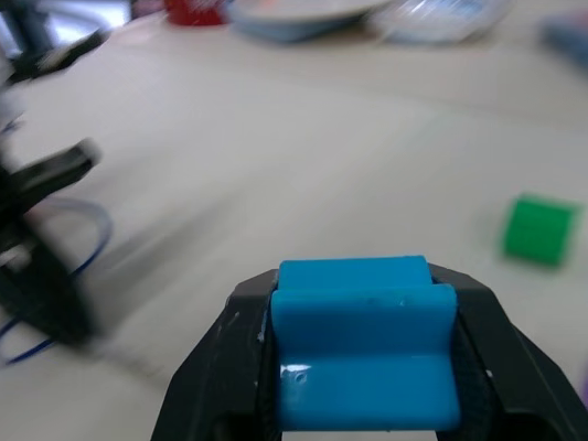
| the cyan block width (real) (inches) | 1 |
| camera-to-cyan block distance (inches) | 3 |
